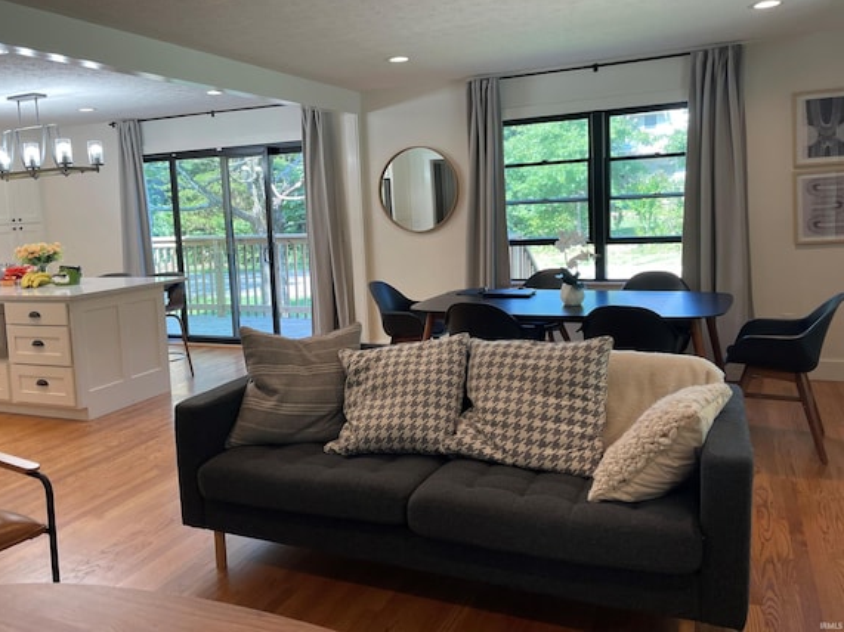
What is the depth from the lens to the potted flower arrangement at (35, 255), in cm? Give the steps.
Opposite edges: (15, 256), (62, 256)
Physical size across the line of sight: about 36.5 cm
Size in the image = 62 - 15 = 47 px
Focal length: about 730 px
Distance from the camera = focal length * physical size / size in the image = 730 * 36.5 / 47 = 566.9 cm
